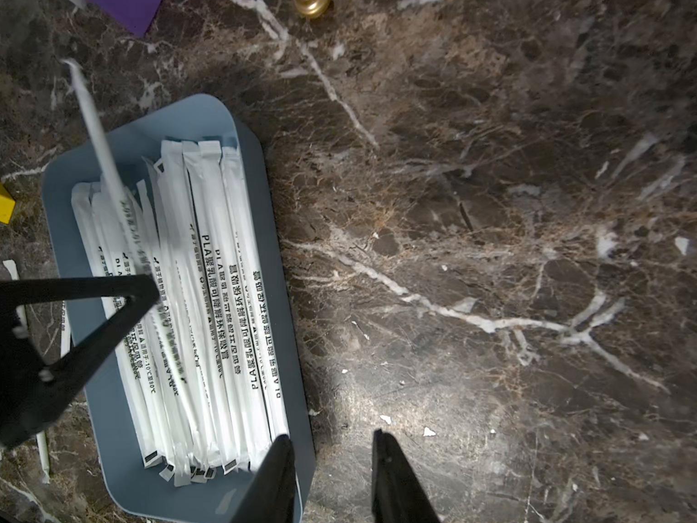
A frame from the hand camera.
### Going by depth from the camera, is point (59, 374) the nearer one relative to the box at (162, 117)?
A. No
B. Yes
B

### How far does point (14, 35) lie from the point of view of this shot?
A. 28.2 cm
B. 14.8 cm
A

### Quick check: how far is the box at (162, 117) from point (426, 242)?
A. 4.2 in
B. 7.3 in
B

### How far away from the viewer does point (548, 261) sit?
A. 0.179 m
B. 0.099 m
A

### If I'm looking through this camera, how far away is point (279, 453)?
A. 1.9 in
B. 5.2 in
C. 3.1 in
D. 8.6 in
C

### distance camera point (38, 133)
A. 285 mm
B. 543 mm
A

